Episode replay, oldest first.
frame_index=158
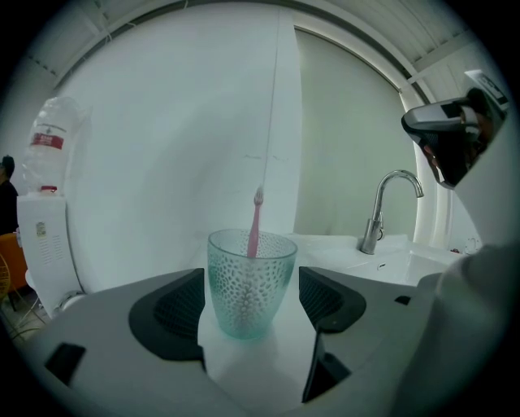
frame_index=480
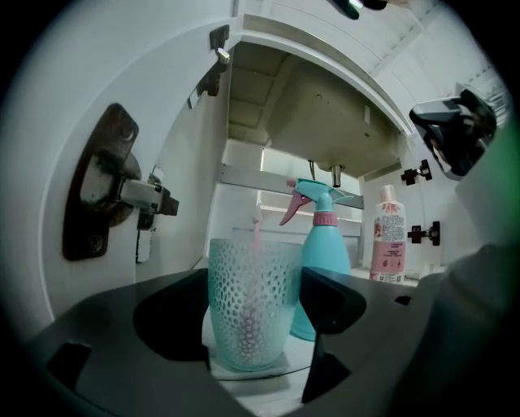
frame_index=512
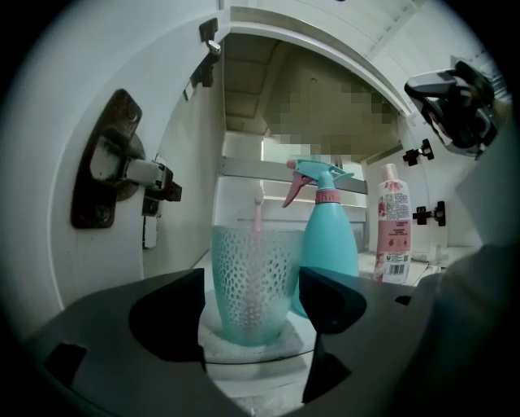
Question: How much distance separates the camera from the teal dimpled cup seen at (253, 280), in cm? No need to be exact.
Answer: 6 centimeters

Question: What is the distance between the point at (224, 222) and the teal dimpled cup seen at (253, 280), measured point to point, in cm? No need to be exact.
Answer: 47 centimeters

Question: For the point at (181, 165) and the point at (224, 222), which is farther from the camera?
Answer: the point at (224, 222)

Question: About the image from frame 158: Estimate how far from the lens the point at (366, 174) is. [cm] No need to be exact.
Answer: 53 centimeters

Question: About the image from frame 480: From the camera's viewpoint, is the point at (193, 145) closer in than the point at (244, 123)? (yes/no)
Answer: yes

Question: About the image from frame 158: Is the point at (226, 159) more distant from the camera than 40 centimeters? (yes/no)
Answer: no

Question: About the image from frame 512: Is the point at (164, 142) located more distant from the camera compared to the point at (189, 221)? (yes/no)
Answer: no

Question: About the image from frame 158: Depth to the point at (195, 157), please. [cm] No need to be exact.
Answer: 28 centimeters

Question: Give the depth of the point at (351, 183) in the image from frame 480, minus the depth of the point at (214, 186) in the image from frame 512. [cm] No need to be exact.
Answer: 33 centimeters

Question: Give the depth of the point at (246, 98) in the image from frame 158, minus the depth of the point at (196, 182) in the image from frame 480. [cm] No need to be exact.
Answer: 4 centimeters

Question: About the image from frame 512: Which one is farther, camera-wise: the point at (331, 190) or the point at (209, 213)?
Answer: the point at (209, 213)

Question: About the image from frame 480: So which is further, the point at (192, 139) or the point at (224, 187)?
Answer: the point at (224, 187)

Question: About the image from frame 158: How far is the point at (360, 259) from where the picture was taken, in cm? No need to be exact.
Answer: 29 centimeters

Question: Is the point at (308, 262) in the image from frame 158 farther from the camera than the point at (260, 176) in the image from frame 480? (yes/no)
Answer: no

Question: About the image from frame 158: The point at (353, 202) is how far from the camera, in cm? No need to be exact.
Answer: 52 centimeters

